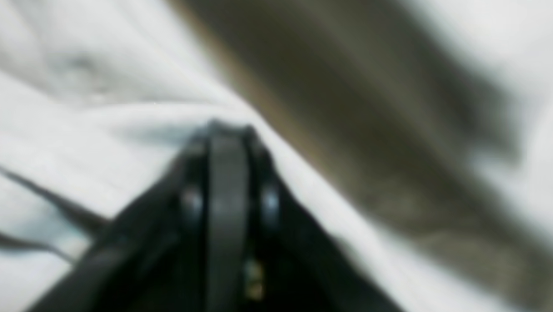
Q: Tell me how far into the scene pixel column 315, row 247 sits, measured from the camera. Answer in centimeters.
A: roughly 8.3 centimeters
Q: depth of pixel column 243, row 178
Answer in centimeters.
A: roughly 9.8 centimeters
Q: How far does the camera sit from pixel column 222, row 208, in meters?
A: roughly 0.094 meters
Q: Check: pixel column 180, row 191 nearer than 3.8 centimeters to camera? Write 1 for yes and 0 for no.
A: 0
